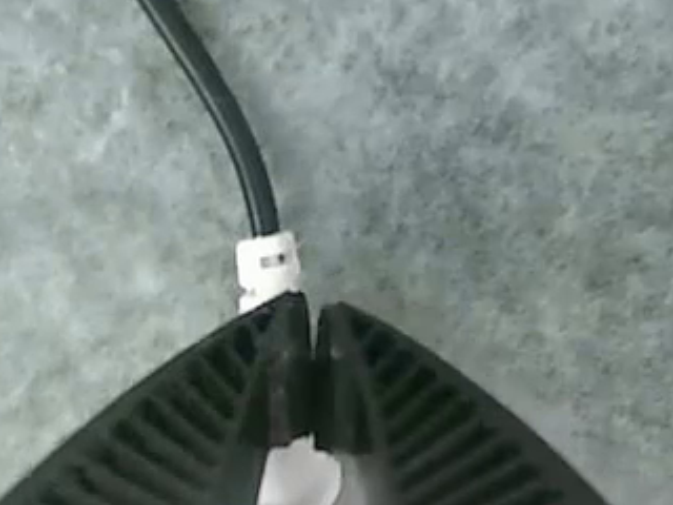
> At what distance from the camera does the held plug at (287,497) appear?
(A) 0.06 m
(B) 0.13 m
(B)
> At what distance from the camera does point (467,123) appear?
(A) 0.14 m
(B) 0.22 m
(A)
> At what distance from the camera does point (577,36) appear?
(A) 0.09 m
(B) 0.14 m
(B)
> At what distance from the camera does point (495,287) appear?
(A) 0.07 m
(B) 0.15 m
(B)
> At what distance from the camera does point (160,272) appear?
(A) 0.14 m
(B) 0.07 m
(A)
